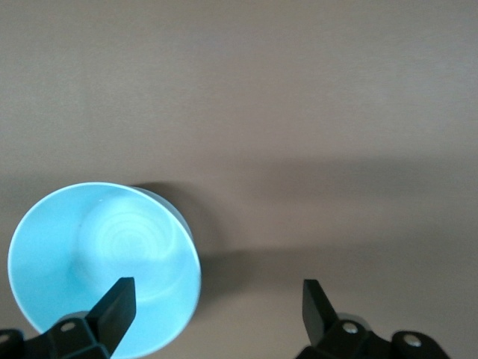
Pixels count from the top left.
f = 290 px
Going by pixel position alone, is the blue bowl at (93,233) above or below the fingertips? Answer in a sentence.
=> The blue bowl at (93,233) appears above the fingertips in the camera image.
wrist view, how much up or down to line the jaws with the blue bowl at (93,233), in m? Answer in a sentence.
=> In the end effector frame, the vertical misalignment between the approach axis and the blue bowl at (93,233) is 0.013 m up.
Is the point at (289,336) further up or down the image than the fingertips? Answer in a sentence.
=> The point at (289,336) is further down in the image.
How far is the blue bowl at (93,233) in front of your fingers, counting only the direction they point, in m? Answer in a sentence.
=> The axial distance from the jaws to the blue bowl at (93,233) is 0.058 m.
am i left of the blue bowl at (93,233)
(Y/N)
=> N
